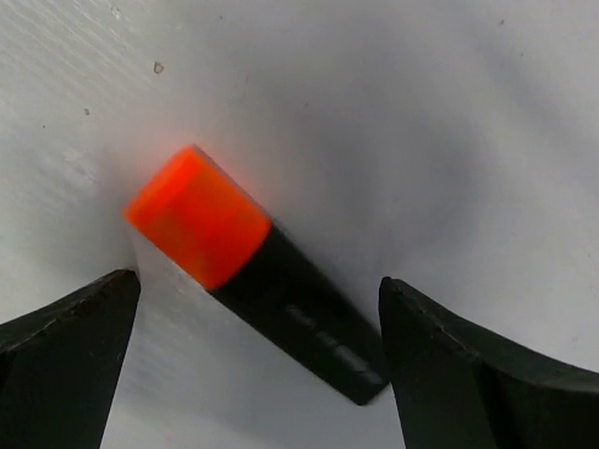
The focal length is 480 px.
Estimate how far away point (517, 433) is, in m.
0.066
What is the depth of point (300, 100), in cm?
13.1
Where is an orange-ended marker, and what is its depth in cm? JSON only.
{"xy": [191, 209], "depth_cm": 12.4}
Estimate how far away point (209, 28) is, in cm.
12.2
